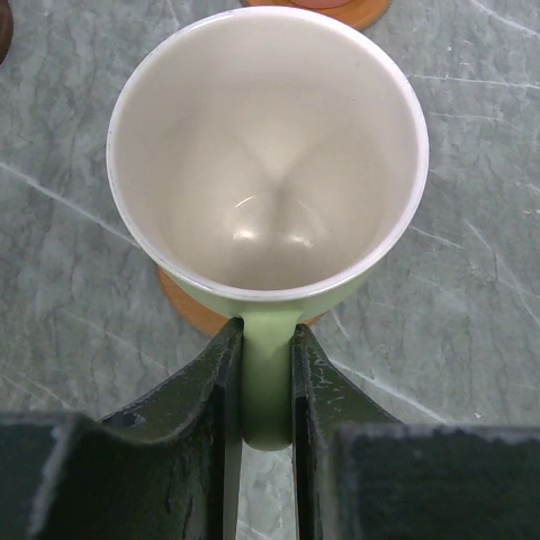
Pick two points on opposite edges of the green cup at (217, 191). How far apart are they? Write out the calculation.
Physical size ≈ 7.4 cm
Edges: (108, 132), (368, 273)
Size in pixels = √((368 - 108)² + (273 - 132)²) = 296 px
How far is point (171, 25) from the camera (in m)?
0.263
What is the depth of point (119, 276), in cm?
22.4
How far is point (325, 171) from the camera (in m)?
0.169
